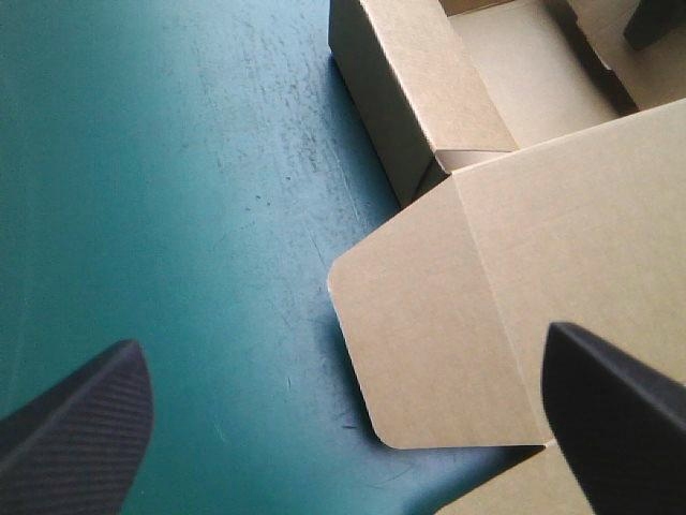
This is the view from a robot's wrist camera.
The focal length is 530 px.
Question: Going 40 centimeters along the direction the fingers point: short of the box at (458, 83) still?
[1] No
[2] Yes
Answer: 1

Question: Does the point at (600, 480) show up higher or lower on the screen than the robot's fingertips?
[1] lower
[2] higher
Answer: 1

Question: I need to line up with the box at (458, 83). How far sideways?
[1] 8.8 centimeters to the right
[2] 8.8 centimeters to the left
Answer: 1

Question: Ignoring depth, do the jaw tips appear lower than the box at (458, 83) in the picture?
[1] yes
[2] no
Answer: 1

